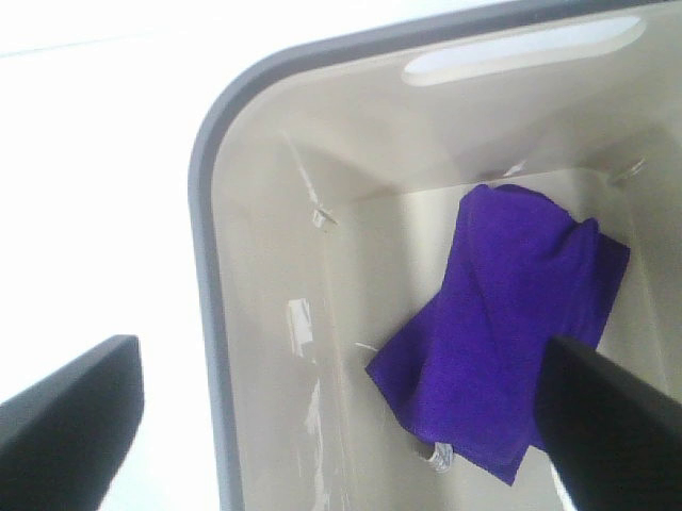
Kindly provide the distance between the point at (663, 265) and the purple folded towel seen at (501, 320). Answer in a sentence. -> The distance is about 10.3 cm.
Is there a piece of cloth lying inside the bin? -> Yes, there is.
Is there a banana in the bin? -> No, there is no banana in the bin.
Compared with the point at (497, 26), is the purple folded towel seen at (501, 320) closer to the camera? True or false? -> false
Please tell me the depth of the point at (680, 287) as seen from the camera. Tell me briefly. -> Looks like 31.3 cm.
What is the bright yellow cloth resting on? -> The cloth is purple rather than yellow, and it is resting on the bottom of the bin.
